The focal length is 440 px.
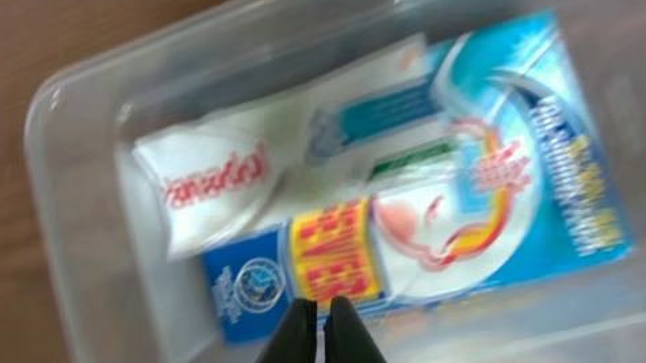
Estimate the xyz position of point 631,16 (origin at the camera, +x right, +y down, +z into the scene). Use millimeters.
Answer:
(139, -74, 198)

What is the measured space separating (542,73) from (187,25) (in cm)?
17.7

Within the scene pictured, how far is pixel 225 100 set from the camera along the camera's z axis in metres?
0.231

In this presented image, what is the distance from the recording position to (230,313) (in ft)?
0.650

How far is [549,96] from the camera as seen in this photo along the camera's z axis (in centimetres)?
17.5

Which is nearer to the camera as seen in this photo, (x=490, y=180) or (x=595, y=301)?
(x=490, y=180)

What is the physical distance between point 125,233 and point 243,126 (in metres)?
0.108

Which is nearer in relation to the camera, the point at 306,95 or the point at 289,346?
the point at 289,346

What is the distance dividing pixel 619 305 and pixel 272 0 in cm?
22.0

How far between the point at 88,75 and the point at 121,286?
0.121 metres

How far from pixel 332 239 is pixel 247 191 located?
41 millimetres

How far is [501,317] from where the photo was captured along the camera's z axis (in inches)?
8.25

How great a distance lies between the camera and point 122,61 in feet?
0.791

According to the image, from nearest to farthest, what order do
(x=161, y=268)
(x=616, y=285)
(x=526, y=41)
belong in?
(x=526, y=41) → (x=616, y=285) → (x=161, y=268)

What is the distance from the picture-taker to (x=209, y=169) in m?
0.185

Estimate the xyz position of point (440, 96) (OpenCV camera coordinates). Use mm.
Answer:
(48, -35, 179)

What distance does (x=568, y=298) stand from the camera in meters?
0.205

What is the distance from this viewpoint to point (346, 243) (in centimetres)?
18.7

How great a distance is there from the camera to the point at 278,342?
0.077 meters

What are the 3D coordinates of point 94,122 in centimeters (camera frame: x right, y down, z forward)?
(-13.0, -3.3, 24.4)

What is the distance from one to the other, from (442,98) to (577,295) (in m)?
0.112

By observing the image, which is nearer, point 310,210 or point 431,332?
point 310,210

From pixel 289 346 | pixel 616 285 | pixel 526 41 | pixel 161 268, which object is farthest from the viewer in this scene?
pixel 161 268
